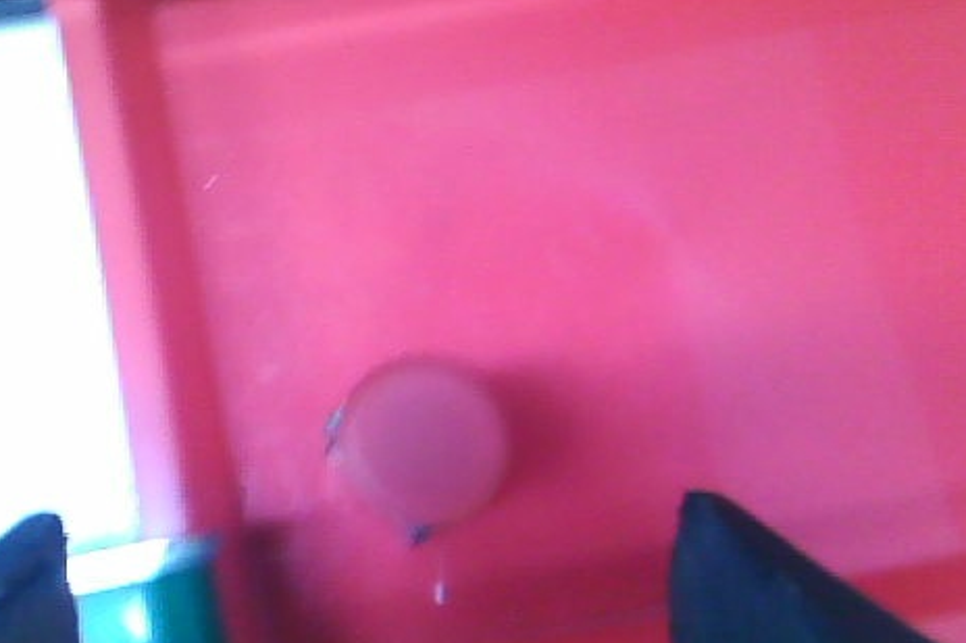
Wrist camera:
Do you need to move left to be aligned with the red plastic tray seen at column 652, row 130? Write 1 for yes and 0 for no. 0
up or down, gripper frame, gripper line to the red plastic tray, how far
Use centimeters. 1.1cm up.
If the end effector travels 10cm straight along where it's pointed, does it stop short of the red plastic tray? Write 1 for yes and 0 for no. 1
